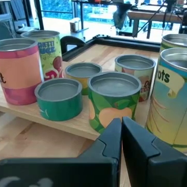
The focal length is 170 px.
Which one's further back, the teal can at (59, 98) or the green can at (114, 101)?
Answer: The teal can.
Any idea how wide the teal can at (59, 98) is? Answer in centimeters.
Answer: 5.8 centimeters.
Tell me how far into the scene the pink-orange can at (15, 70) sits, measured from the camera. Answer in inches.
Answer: 9.0 inches.
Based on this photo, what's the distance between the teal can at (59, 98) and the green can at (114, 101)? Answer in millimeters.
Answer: 86 millimeters.
